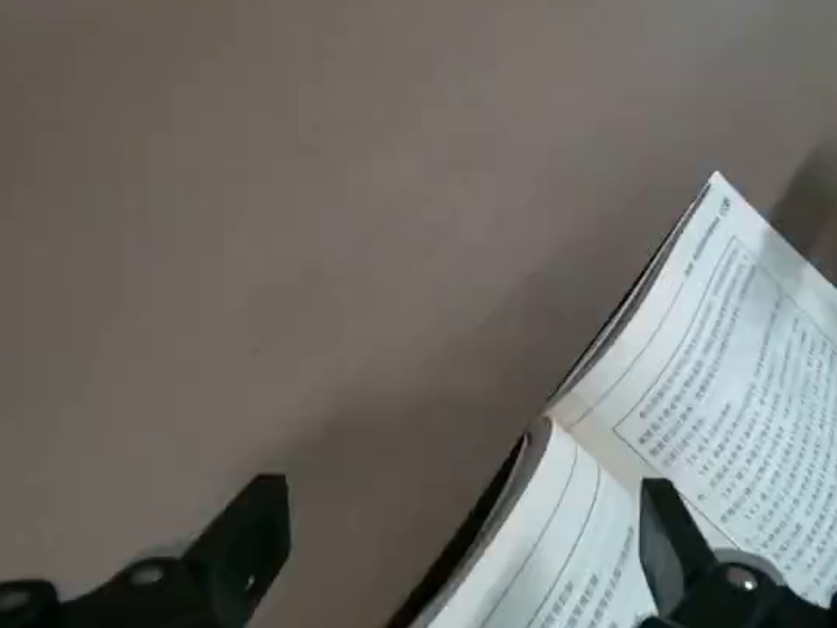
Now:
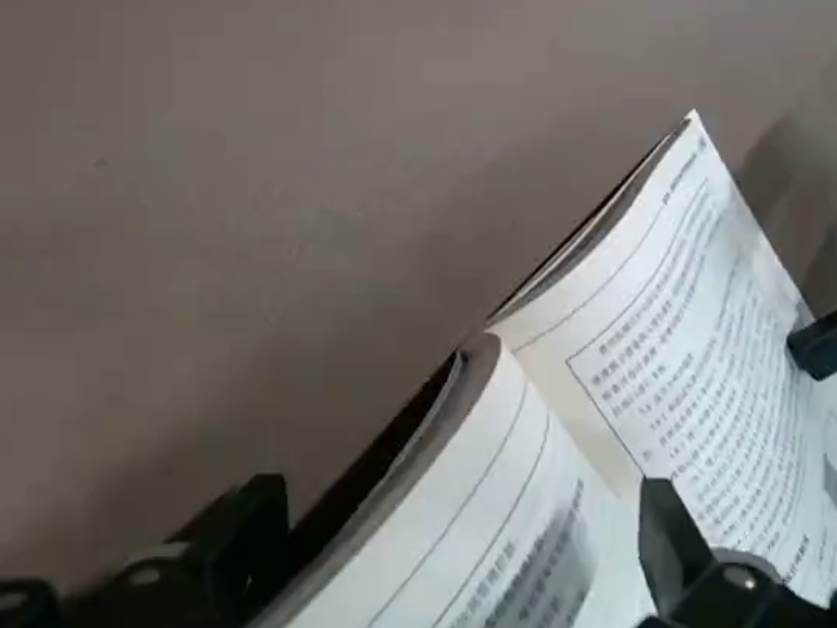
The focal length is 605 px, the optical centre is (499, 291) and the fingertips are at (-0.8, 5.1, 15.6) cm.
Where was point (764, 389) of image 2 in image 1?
[820, 419]
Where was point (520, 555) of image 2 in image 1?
[579, 591]
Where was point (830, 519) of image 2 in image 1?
out of view
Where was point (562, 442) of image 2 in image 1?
[613, 493]
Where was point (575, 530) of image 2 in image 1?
[628, 567]
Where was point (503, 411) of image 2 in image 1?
[557, 478]
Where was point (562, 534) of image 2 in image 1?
[616, 571]
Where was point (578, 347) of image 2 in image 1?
[621, 416]
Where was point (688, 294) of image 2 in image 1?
[720, 351]
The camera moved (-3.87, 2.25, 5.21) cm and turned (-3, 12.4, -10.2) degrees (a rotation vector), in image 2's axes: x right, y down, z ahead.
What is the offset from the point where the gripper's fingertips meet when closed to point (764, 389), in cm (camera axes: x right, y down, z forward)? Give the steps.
Match in image 1: (820, 419)
Lens distortion: small
Corrected for the turn = (820, 419) rotated by (3, -12.4, 10.2) degrees = (644, 416)
Shift in x = 644 - 764 = -120 px
Pixels from centre = 644 - 499 = 145 px
Depth = (focal length * move right - pixels from centre * move ahead) / shift = (605 * (-3.87) - 145 * 5.21) / (-120) = (-2341.35 - 755.45) / (-120) = -3096.8 / (-120) = 25.8 cm
Right of the camera = (x - centre x) * depth / focal length = (764 - 499) * 25.8 / 605 = 11.3 cm
Down from the camera = (y - centre y) * depth / focal length = (389 - 291) * 25.8 / 605 = 4.2 cm
From the fingertips = (right, down, depth) - fingertips = (11.3, 4.2, 25.8) - (-0.8, 5.1, 15.6) = (12.1, -0.9, 10.2) cm
Between the fingers? no
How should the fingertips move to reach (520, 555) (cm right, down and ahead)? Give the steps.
Match in image 1: (579, 591)
Lens distortion: small
Corrected for the turn = (579, 591) rotated by (3, -12.4, 10.2) degrees = (397, 551)
Shift in x = 397 - 520 = -123 px
Pixels from centre = 397 - 499 = -102 px
Depth = (focal length * move right - pixels from centre * move ahead) / shift = (605 * (-3.87) - (-102) * 5.21) / (-123) = (-2341.35 - (-531.42)) / (-123) = -1809.93 / (-123) = 14.7 cm
Right of the camera = (x - centre x) * depth / focal length = (520 - 499) * 14.7 / 605 = 0.5 cm
Down from the camera = (y - centre y) * depth / focal length = (555 - 291) * 14.7 / 605 = 6.4 cm
From the fingertips = (right, down, depth) - fingertips = (0.5, 6.4, 14.7) - (-0.8, 5.1, 15.6) = (1.3, 1.3, -0.9) cm
Between the fingers? maybe
